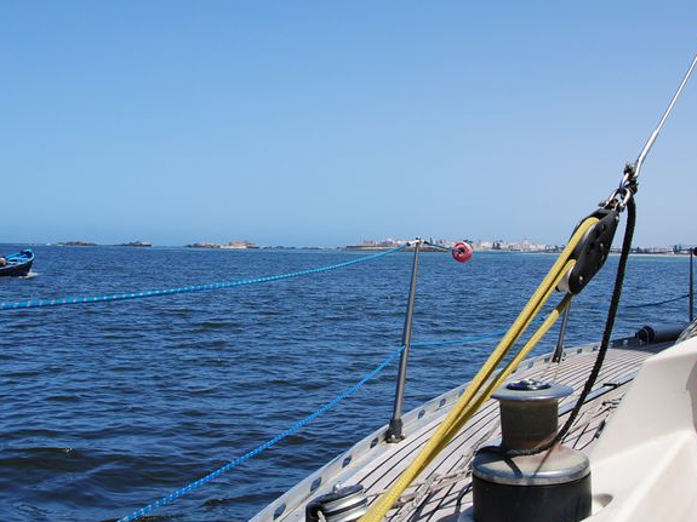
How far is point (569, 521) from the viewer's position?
2.58 metres

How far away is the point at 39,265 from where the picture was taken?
77251 millimetres

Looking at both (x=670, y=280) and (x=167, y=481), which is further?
(x=670, y=280)

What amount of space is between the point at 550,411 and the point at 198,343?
16130 millimetres

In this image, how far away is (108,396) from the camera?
39.0ft

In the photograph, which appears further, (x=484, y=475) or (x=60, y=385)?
(x=60, y=385)

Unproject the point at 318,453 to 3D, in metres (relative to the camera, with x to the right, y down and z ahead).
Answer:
(-0.36, 2.26, 9.04)

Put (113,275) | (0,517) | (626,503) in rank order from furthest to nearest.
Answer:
(113,275), (0,517), (626,503)

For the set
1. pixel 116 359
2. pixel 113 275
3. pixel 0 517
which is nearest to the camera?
pixel 0 517

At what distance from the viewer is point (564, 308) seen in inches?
92.2

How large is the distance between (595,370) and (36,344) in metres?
17.0

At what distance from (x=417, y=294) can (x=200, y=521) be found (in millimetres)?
29410

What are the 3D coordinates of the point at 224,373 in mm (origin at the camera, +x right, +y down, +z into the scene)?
(-2260, 2061, 14071)

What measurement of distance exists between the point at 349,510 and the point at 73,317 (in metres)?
21.8

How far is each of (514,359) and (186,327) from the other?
19650 millimetres

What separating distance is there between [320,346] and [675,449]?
15.0m

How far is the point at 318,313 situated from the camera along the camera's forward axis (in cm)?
2646

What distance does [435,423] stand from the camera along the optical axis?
19.8ft

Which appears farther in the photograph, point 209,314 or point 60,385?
point 209,314

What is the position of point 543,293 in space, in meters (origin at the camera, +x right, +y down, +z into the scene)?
(0.54, 0.09, 2.13)

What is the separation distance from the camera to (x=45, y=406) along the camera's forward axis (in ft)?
36.6

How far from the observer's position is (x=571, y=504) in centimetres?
258

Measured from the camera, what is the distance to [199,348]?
56.8 ft
